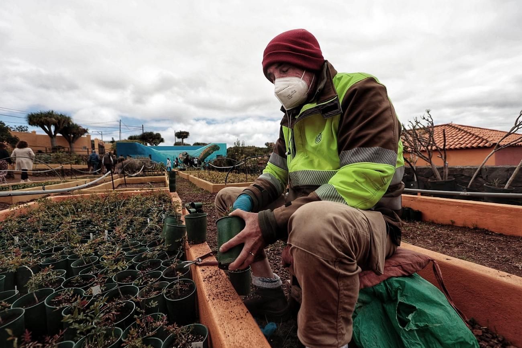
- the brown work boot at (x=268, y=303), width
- About 0.12 meters.
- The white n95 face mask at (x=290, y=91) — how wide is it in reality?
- About 0.13 meters.
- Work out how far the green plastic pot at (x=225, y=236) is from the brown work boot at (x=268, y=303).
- About 0.37 meters.
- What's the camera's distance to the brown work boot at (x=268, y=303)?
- About 1.23 meters.
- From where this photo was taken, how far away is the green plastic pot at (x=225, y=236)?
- About 1.08 meters.
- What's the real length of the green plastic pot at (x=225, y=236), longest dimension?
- About 0.19 meters.
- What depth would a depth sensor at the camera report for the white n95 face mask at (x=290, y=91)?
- About 1.20 meters.
